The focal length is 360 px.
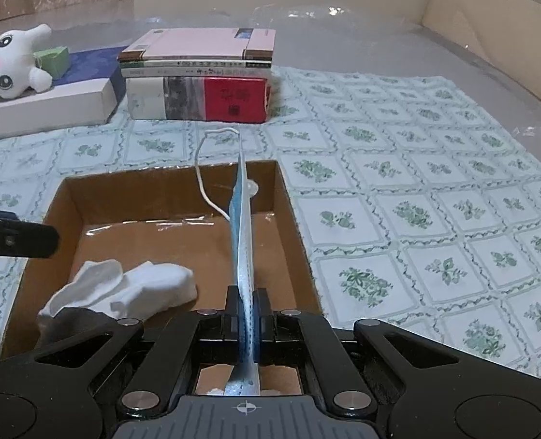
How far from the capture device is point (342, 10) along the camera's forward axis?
1239mm

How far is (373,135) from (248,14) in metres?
0.89

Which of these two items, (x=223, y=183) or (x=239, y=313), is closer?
(x=239, y=313)

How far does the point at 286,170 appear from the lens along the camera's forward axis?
17.51 inches

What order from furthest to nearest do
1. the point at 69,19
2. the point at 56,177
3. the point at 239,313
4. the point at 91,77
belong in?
1. the point at 69,19
2. the point at 91,77
3. the point at 56,177
4. the point at 239,313

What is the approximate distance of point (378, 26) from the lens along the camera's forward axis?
3.847 feet

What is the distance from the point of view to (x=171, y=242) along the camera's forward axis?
0.34 meters

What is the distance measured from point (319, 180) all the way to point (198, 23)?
870 millimetres

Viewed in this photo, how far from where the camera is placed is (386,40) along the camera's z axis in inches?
40.65

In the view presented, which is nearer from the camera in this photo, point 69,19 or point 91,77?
point 91,77

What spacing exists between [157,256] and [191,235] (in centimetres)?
4.1

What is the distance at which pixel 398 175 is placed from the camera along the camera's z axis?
465 millimetres

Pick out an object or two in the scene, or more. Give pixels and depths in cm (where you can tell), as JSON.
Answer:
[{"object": "blue face mask", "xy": [242, 243]}, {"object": "open cardboard box", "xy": [165, 185], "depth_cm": 33.9}]

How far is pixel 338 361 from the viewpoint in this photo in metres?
0.07

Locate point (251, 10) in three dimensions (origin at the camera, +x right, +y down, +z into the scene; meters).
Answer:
(-0.063, -0.797, 1.219)

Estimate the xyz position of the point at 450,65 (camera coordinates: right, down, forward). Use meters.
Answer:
(0.553, -0.459, 0.931)

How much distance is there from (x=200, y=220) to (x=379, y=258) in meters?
0.19

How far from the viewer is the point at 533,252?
381 millimetres
